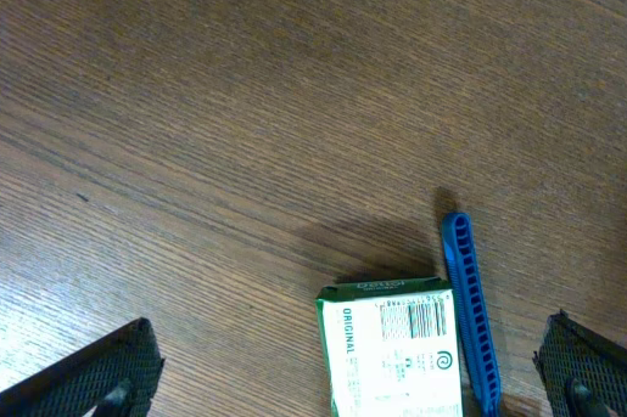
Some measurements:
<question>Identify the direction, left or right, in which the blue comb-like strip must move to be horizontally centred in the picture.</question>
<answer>left</answer>
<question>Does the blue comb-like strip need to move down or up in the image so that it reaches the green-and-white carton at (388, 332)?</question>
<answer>down</answer>
